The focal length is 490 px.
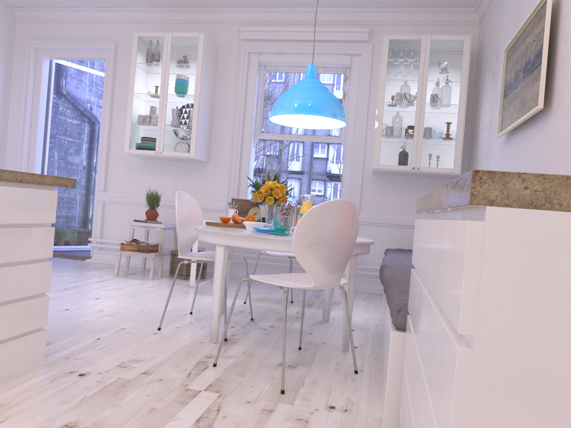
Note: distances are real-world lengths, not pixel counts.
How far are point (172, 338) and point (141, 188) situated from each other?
320 centimetres

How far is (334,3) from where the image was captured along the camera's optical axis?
5.08 meters

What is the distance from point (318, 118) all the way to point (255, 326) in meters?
1.62

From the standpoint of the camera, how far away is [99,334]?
2763 millimetres

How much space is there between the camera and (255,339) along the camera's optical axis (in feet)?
9.55

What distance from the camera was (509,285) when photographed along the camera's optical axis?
0.62 m

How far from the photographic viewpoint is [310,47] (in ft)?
17.3

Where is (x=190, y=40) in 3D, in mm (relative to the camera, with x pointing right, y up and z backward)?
(-981, 1797, -5134)

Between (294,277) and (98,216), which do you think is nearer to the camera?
(294,277)

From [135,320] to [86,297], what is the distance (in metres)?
0.80

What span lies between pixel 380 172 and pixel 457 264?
4.42 m

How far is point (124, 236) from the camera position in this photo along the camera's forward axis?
5.69 meters

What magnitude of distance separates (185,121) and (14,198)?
328 cm

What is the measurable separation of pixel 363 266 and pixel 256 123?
6.46ft

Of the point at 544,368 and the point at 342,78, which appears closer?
the point at 544,368

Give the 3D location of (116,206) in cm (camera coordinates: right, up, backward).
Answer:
(-196, 9, -571)

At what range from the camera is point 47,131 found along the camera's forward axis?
20.2 ft

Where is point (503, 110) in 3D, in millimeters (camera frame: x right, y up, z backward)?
(1468, 699, -3325)

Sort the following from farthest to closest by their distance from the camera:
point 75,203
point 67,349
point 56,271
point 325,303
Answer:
point 75,203 → point 56,271 → point 325,303 → point 67,349

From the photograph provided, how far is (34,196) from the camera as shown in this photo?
6.85ft

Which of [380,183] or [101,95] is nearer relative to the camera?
[380,183]

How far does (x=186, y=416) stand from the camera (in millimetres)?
1788

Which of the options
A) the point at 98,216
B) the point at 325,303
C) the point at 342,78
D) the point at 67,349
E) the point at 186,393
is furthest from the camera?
the point at 98,216
